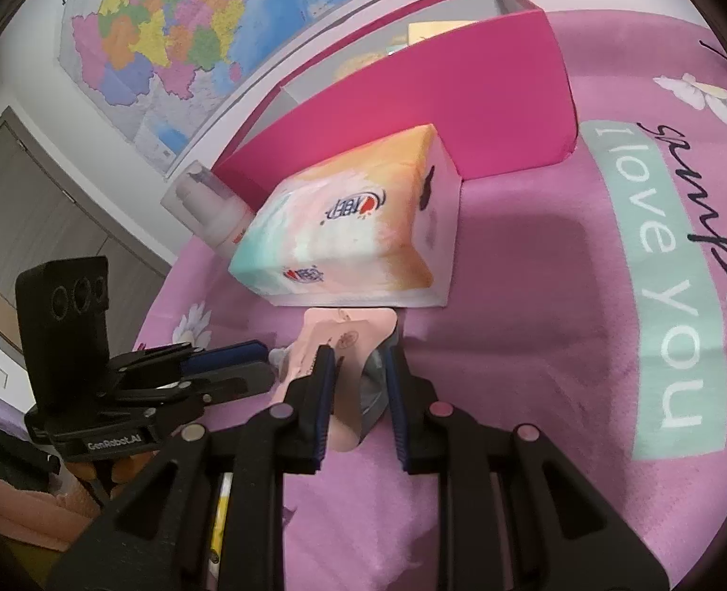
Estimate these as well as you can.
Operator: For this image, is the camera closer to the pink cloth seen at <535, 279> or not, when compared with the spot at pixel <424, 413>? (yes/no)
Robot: no
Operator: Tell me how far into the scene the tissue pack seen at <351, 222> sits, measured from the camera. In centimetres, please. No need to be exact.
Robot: about 12 centimetres
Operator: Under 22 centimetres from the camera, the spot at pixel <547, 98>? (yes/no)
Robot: yes
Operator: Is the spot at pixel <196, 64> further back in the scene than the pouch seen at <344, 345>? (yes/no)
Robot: yes
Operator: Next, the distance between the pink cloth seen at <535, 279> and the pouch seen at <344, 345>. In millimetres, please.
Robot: about 92 millimetres
